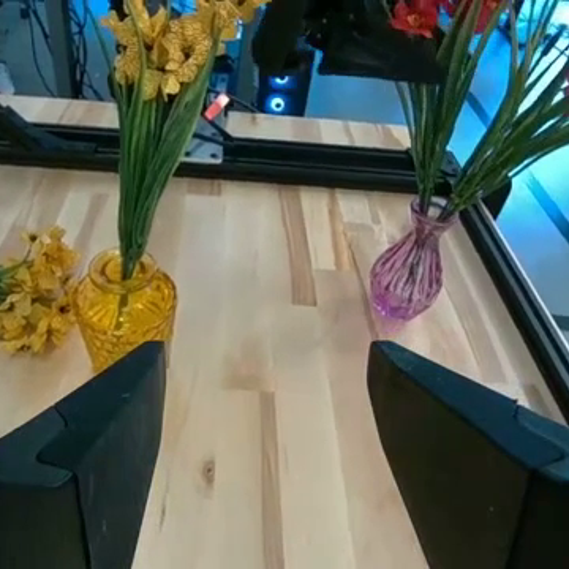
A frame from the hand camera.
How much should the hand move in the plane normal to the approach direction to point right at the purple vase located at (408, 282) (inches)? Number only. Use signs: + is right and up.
5.5, -3.9
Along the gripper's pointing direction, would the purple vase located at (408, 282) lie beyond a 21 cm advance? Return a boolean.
true
